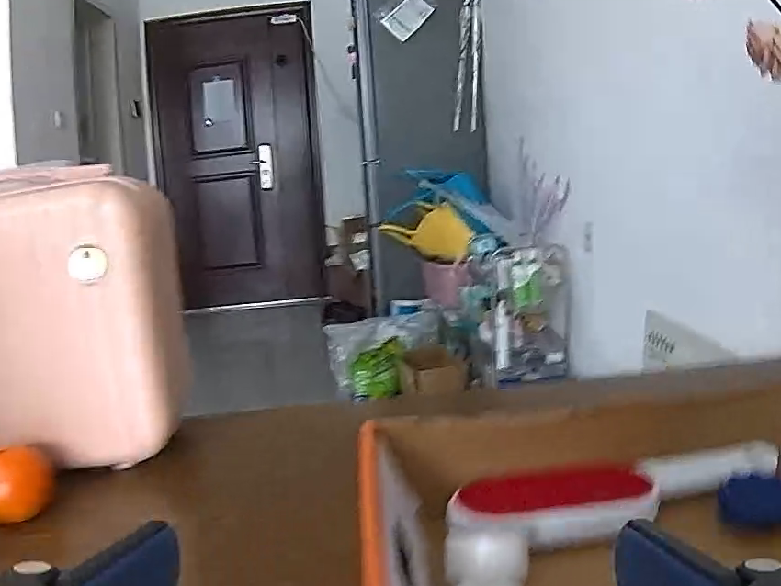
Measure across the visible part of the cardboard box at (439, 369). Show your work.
True size ≈ 24.9 cm
Opposite edges: (399, 371), (466, 368)
Apparent size = √((466 - 399)² + (371 - 368)²) = 67 px
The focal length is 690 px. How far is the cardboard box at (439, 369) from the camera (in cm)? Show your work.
Distance = focal length · true size / apparent size = 690 · 24.9 / 67 = 256.4 cm
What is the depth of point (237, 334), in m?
4.161
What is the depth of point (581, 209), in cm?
200.7
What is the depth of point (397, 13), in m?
2.827
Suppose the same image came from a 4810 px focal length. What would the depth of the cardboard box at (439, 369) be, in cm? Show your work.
Distance = focal length · true size / apparent size = 4810 · 24.9 / 67 = 1787.6 cm
